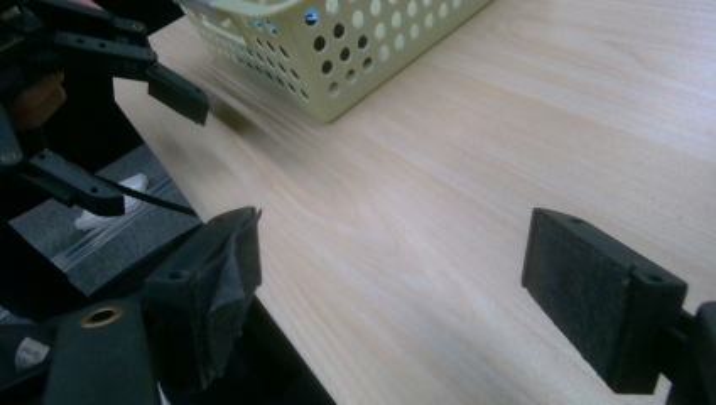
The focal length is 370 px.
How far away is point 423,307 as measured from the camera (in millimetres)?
156

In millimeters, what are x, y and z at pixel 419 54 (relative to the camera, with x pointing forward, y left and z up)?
(269, -47, 110)

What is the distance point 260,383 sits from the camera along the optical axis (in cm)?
26.1

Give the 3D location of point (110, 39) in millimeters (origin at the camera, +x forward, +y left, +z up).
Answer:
(221, 150, 100)

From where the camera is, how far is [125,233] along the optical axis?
1.203 meters

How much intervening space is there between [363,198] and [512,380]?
11.0 cm

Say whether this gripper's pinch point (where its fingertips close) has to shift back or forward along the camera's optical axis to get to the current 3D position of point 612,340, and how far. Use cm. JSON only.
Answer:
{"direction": "back", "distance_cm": 4.4}

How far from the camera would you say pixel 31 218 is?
1.381 metres

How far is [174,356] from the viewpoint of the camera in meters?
0.066

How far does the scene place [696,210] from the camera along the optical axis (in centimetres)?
15.3

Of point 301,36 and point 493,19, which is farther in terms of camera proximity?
point 493,19

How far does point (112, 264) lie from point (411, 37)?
122.4 centimetres

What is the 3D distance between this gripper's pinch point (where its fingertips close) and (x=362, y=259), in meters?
0.069

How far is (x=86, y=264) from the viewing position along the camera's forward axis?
1.158 metres

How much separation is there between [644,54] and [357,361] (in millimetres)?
239

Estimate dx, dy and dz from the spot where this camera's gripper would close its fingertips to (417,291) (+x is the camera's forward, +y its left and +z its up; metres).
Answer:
(0.049, -0.018, -0.030)

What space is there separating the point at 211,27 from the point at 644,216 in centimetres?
30.6

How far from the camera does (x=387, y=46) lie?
0.243 metres

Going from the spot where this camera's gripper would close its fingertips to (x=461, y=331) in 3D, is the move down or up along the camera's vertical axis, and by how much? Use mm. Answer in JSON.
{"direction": "down", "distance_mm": 43}

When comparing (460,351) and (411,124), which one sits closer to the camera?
(460,351)

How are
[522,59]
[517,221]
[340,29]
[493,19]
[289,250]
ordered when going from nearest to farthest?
[517,221] → [289,250] → [340,29] → [522,59] → [493,19]

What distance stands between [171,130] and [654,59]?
33.6 centimetres

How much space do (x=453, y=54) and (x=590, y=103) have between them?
100 mm

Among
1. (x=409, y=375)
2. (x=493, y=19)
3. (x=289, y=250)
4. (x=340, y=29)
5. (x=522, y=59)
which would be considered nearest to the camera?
(x=409, y=375)

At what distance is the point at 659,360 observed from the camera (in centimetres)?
6.5

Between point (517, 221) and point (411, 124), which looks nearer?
point (517, 221)

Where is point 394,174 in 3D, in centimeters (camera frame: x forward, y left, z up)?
(20.7, -2.1, 1.6)
